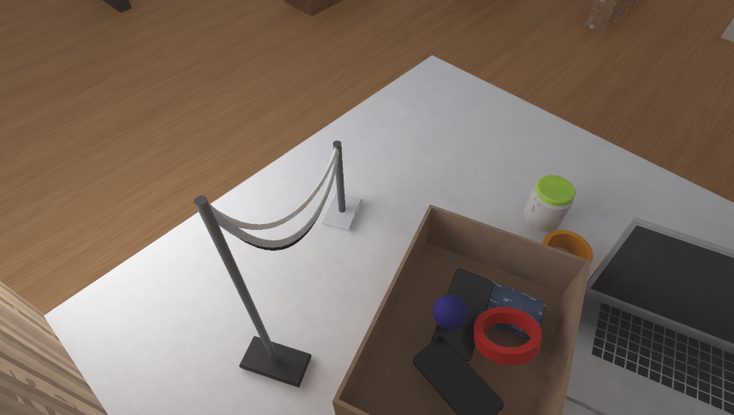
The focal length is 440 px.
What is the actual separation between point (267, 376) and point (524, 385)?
0.440m

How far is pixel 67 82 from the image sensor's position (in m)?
2.406

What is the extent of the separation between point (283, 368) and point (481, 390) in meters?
0.332

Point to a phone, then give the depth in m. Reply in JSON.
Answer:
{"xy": [456, 379], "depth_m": 0.694}

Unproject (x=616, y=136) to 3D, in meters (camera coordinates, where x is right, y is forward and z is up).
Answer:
(1.204, 2.130, 0.344)

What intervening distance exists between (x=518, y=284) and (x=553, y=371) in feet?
0.628

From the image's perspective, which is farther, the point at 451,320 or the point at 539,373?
the point at 539,373

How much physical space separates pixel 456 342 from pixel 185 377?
0.472 m

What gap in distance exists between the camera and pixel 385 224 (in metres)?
0.974

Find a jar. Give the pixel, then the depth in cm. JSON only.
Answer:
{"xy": [549, 202], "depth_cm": 89.2}

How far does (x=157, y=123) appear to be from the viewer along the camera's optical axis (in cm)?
219.6

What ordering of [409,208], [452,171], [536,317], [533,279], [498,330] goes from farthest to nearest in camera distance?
[452,171] → [409,208] → [533,279] → [498,330] → [536,317]

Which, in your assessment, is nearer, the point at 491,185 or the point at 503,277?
the point at 503,277

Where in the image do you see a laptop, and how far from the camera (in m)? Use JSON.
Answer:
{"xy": [657, 328], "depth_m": 0.810}

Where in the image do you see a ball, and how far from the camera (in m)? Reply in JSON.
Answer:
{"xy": [450, 312], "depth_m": 0.703}

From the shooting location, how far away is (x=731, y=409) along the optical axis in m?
0.723

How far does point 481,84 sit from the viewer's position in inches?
50.74

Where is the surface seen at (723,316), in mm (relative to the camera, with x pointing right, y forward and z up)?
(609, 756, -186)

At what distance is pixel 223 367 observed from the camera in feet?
2.557

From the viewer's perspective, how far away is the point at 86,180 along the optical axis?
195.9 centimetres

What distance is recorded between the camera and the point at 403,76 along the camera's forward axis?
1.313 metres
